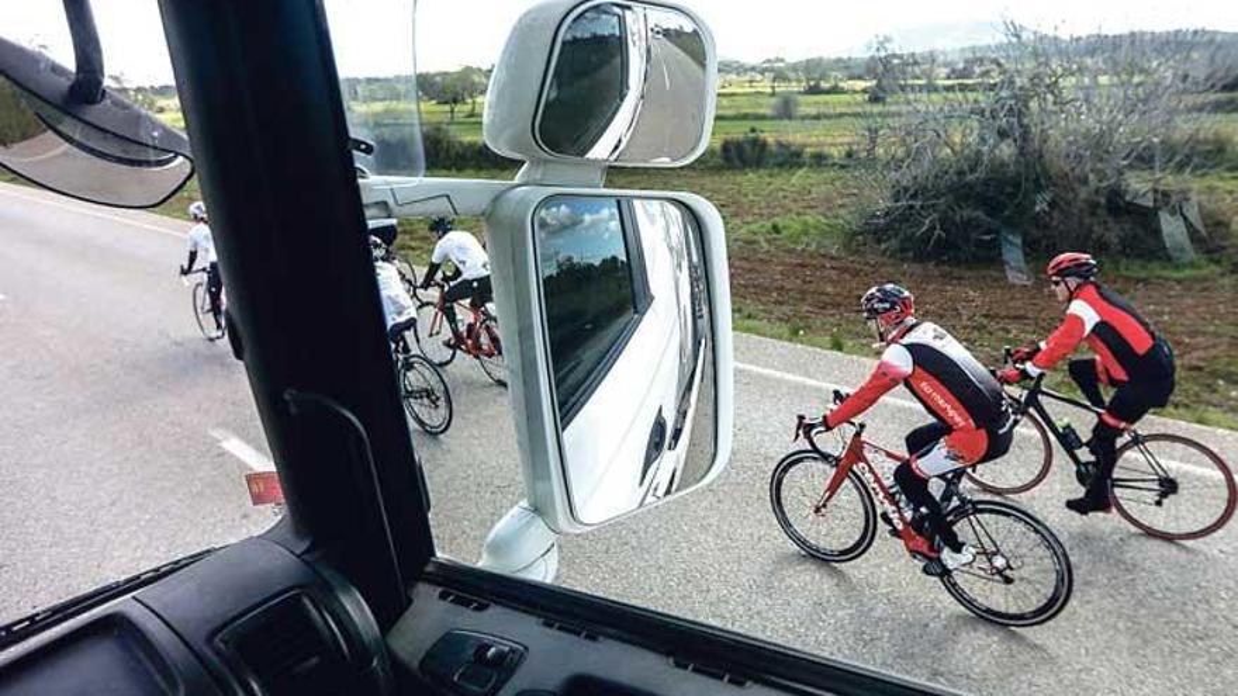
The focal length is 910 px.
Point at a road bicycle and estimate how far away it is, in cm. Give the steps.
Position in the image: (851, 527)
Opposite edges: (775, 468), (1071, 592)
Size in pixels = √((1071 − 775)² + (592 − 468)²) = 321 px
True size ≈ 159.7 cm
Depth = focal length × true size / size in pixels = 910 × 159.7 / 321 = 452.7 cm
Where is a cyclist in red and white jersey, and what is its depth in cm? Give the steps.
Position in the image: (943, 398)
Opposite edges: (898, 286), (974, 558)
Size in pixels = √((974 − 898)² + (558 − 286)²) = 282 px
True size ≈ 137.0 cm
Depth = focal length × true size / size in pixels = 910 × 137.0 / 282 = 442.1 cm
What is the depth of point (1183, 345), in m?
4.203
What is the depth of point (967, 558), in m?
4.411
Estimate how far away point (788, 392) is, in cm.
600.2
